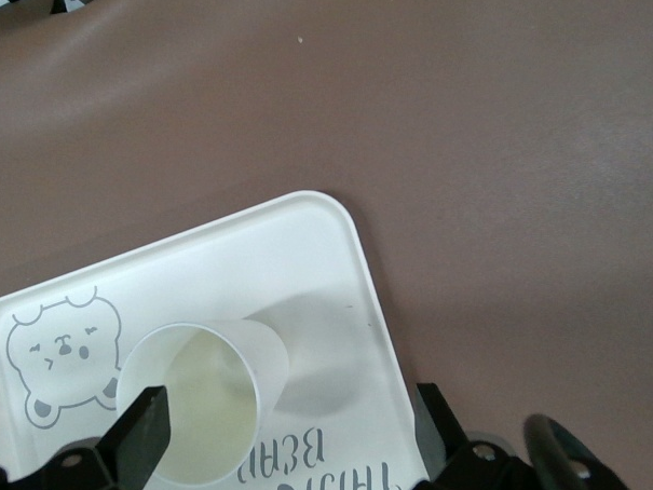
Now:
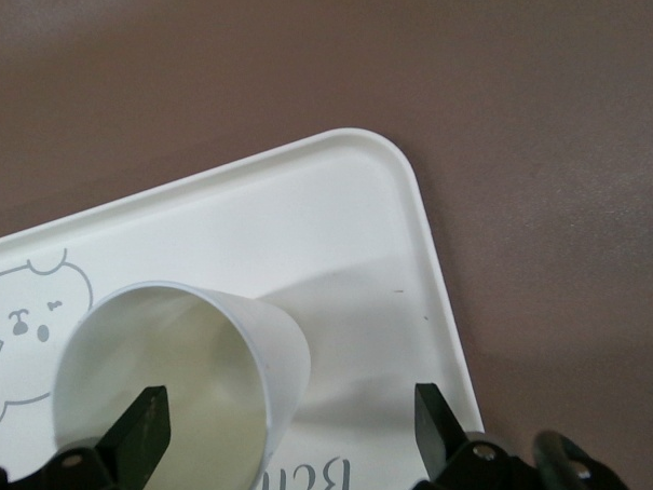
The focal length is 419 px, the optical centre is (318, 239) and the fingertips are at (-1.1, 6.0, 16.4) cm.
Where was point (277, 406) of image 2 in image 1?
[263, 395]
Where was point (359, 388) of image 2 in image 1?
[325, 377]
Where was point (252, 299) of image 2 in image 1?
[242, 319]
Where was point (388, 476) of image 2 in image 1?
[349, 438]
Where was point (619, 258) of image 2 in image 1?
[500, 275]
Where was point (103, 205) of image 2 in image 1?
[122, 254]
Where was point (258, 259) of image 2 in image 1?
[245, 288]
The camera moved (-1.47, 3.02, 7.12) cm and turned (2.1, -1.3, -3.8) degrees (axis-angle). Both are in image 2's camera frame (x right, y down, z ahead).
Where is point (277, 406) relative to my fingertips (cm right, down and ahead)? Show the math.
Same point in image 1: (263, 395)
Lens distortion: small
Without the rotation = (263, 395) rotated by (-2.1, 1.3, 3.8) degrees = (261, 408)
Shift in x = 261 - 277 = -16 px
Pixels from centre = 261 - 318 = -57 px
Depth = (focal length * move right - pixels from centre * move ahead) / shift = (419 * (-1.47) - (-57) * 7.12) / (-16) = (-615.93 - (-405.84)) / (-16) = -210.09 / (-16) = 13.1 cm
Right of the camera = (x - centre x) * depth / focal length = (277 - 318) * 13.1 / 419 = -1.3 cm
Down from the camera = (y - centre y) * depth / focal length = (406 - 239) * 13.1 / 419 = 5.2 cm
From the fingertips = (right, down, depth) - fingertips = (-1.3, 5.2, 13.1) - (-1.1, 6.0, 16.4) = (-0.2, -0.8, -3.3) cm
Would closing now pinch that exact spot? maybe
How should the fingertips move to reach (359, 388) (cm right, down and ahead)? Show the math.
Same point in image 1: (325, 377)
Lens distortion: small
Without the rotation = (325, 377) rotated by (-2.1, 1.3, 3.8) degrees = (325, 395)
Shift in x = 325 - 359 = -34 px
Pixels from centre = 325 - 318 = 7 px
Depth = (focal length * move right - pixels from centre * move ahead) / shift = (419 * (-1.47) - 7 * 7.12) / (-34) = (-615.93 - 49.84) / (-34) = -665.77 / (-34) = 19.6 cm
Right of the camera = (x - centre x) * depth / focal length = (359 - 318) * 19.6 / 419 = 1.9 cm
Down from the camera = (y - centre y) * depth / focal length = (388 - 239) * 19.6 / 419 = 7.0 cm
From the fingertips = (right, down, depth) - fingertips = (1.9, 7.0, 19.6) - (-1.1, 6.0, 16.4) = (3.0, 1.0, 3.2) cm
Would closing now pinch that exact spot? no
